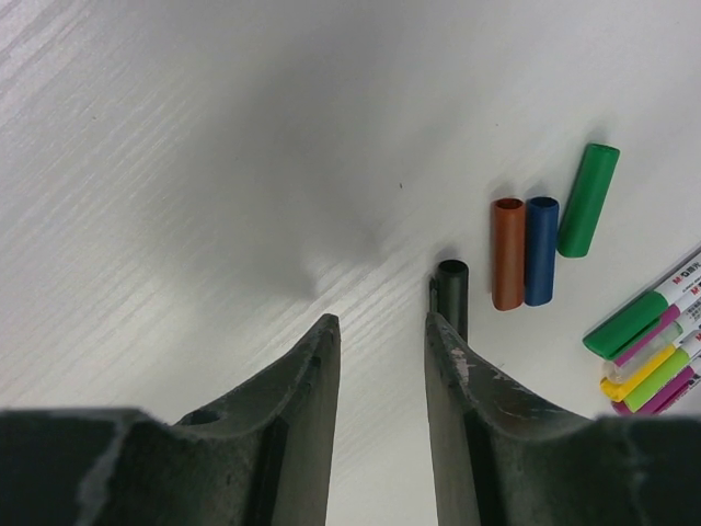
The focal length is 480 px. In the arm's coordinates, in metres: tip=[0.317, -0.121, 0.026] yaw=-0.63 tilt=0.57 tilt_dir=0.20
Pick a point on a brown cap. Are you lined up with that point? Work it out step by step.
Brown cap: pixel (507, 207)
Where the gripper would land: (362, 298)
Gap right in the image ≈ 0.053 m
Gap up in the image ≈ 0.026 m
Image right, in the arm's axes = (cos(yaw), sin(yaw)) = (cos(-0.63), sin(-0.63)) = (0.808, -0.589)
Image up, in the arm's axes = (-sin(yaw), cos(yaw)) = (0.589, 0.808)
Move = gap right * image right + gap up * image up = 0.053 * (0.808, -0.589) + 0.026 * (0.589, 0.808) = (0.058, -0.010) m
Goal = tip + move = (0.317, -0.121) + (0.058, -0.010) = (0.375, -0.131) m
Length of the move = sqrt(0.058^2 + (-0.010)^2) = 0.059 m
Lined up (within 0.02 m)? 0.059 >= 0.02, so no
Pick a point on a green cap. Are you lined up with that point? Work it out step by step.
Green cap: pixel (600, 156)
Where the gripper would land: (362, 298)
Gap right in the image ≈ 0.087 m
Gap up in the image ≈ 0.042 m
Image right, in the arm's axes = (cos(yaw), sin(yaw)) = (cos(-0.63), sin(-0.63)) = (0.808, -0.589)
Image up, in the arm's axes = (-sin(yaw), cos(yaw)) = (0.589, 0.808)
Move = gap right * image right + gap up * image up = 0.087 * (0.808, -0.589) + 0.042 * (0.589, 0.808) = (0.095, -0.017) m
Goal = tip + move = (0.317, -0.121) + (0.095, -0.017) = (0.412, -0.138) m
Length of the move = sqrt(0.095^2 + (-0.017)^2) = 0.097 m
Lined up (within 0.02 m)? 0.097 >= 0.02, so no
